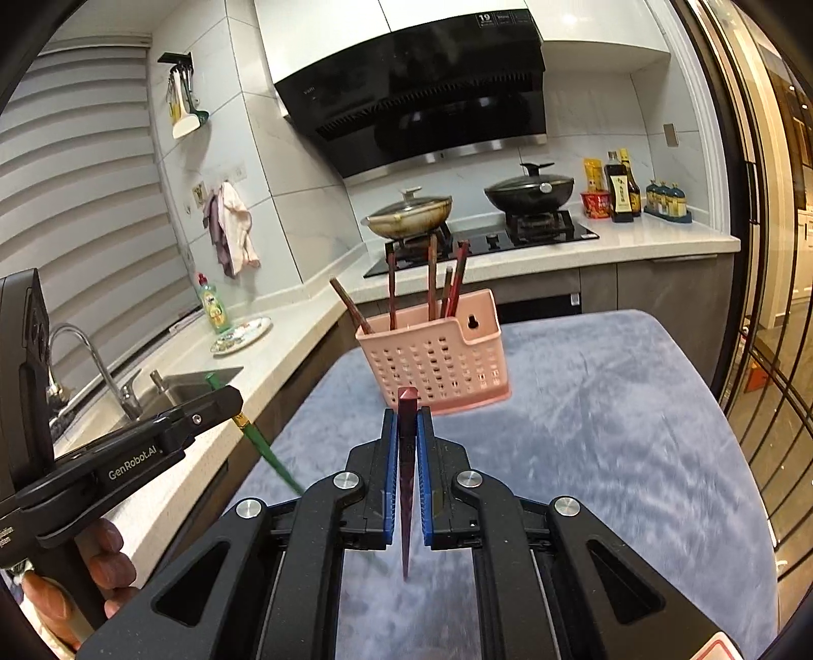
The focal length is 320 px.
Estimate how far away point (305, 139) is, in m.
1.003
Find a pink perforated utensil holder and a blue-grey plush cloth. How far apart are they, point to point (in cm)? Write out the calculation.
Pink perforated utensil holder: pixel (452, 358), depth: about 40.5 cm
Blue-grey plush cloth: pixel (608, 418), depth: about 32.9 cm
Offset in the image plane: about 20.7 cm
Depth offset = 40.5 - 32.9 = 7.6 cm
Straight-line distance = sqrt(offset in the image plane^2 + depth offset^2) = sqrt(20.7^2 + 7.6^2) = 22.1 cm
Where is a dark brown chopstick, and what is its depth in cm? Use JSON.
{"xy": [356, 317], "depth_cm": 44.1}
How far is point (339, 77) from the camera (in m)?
0.754
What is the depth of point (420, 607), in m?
0.210
